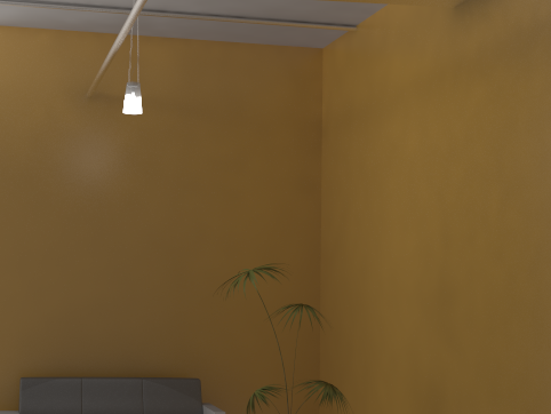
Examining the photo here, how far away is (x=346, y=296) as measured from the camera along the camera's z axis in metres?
10.8

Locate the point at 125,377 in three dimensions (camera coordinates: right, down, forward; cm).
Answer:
(-157, 179, 1059)

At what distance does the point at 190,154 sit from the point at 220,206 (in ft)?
2.18

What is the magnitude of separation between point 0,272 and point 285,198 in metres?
3.27

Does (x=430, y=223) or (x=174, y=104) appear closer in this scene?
(x=430, y=223)

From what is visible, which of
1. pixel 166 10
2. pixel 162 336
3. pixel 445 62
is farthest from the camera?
pixel 162 336

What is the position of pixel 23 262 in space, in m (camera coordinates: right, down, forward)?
(-2.69, 0.60, 10.69)

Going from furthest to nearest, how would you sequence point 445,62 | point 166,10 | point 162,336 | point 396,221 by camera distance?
point 162,336 → point 166,10 → point 396,221 → point 445,62

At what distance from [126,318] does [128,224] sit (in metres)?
1.02

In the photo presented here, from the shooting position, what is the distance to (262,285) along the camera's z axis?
11404 millimetres

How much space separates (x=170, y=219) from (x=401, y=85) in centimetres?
312

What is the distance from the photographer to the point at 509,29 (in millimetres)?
7616

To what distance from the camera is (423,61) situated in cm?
907

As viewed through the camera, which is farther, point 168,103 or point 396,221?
point 168,103

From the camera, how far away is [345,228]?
10.9 meters

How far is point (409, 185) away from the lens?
9279 millimetres

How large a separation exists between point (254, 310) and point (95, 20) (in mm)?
3632

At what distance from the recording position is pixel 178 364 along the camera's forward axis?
1108 cm

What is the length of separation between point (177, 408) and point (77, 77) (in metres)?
3.73

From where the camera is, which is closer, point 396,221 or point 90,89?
point 396,221

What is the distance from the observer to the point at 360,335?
10339 mm

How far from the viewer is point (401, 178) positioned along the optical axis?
372 inches

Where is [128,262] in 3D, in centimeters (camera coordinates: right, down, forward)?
(-160, 61, 1100)
